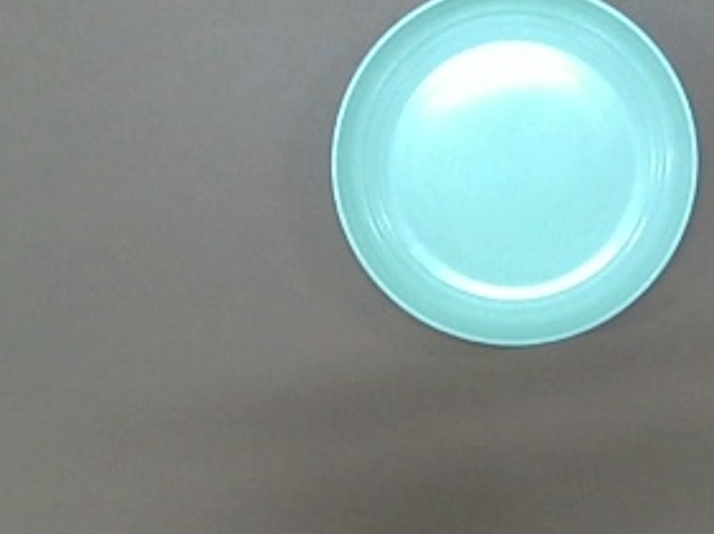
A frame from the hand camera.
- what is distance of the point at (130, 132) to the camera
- Looks like 56.7 centimeters.
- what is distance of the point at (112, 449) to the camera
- Looks like 59.1 centimeters.
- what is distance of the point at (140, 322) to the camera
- Looks like 58.0 centimeters.
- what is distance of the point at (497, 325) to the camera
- Looks like 54.1 centimeters.
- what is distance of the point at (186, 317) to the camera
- Looks like 57.7 centimeters.
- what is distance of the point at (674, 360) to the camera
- Looks like 54.9 centimeters.
